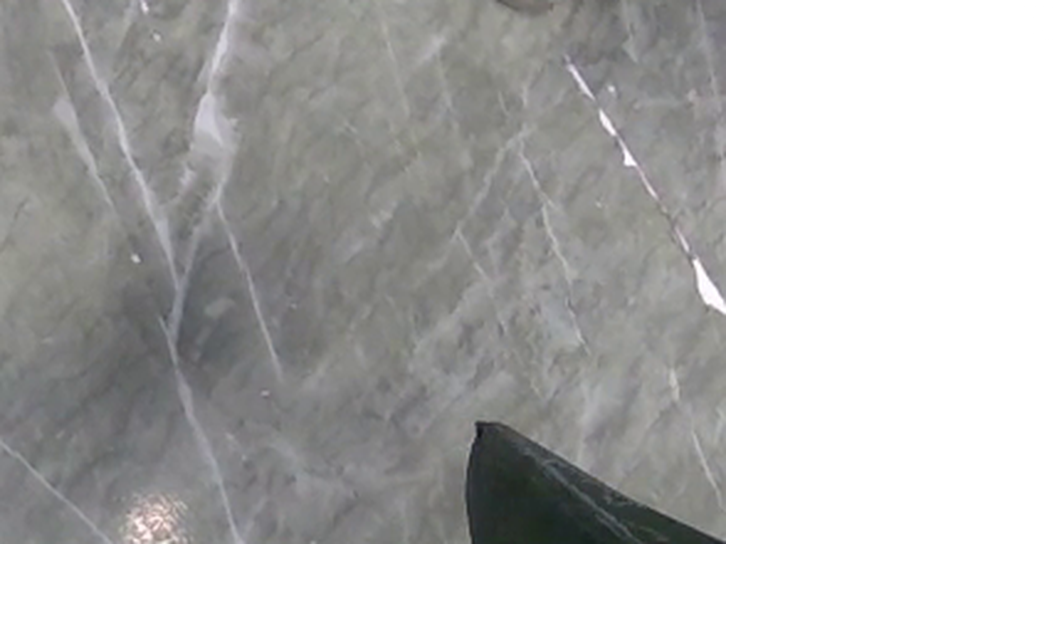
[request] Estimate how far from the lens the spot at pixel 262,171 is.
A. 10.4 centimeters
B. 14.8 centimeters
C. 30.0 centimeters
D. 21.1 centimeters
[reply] C. 30.0 centimeters
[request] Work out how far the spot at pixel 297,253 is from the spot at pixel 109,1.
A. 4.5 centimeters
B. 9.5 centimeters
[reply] B. 9.5 centimeters
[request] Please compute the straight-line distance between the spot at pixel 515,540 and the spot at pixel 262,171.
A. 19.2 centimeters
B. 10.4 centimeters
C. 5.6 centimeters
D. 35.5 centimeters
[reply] A. 19.2 centimeters
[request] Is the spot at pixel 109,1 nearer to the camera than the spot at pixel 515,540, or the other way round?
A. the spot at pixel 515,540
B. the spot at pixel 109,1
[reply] A. the spot at pixel 515,540
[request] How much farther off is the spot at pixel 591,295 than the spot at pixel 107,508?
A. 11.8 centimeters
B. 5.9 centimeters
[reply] B. 5.9 centimeters
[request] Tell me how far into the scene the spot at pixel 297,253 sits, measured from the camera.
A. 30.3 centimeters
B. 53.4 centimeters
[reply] A. 30.3 centimeters
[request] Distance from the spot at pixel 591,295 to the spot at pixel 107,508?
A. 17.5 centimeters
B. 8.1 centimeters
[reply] A. 17.5 centimeters
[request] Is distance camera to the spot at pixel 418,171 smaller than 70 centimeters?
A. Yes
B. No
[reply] A. Yes
